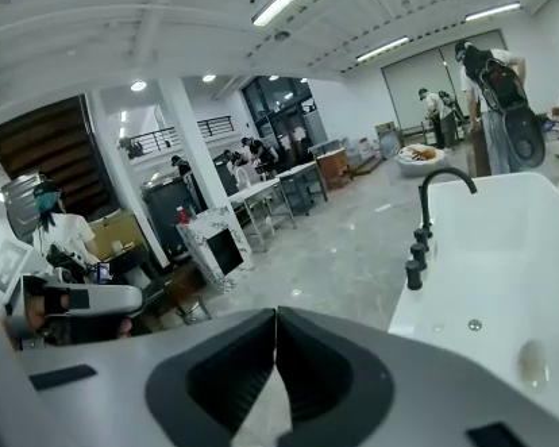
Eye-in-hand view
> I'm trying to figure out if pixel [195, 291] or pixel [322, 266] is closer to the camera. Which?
Pixel [322, 266].
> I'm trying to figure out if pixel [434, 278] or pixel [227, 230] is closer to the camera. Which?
Pixel [434, 278].
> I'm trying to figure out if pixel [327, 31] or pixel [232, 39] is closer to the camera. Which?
Pixel [232, 39].
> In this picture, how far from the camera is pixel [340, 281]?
Around 161 centimetres.
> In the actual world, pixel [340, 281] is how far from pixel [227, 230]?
Somewhere around 122 centimetres.
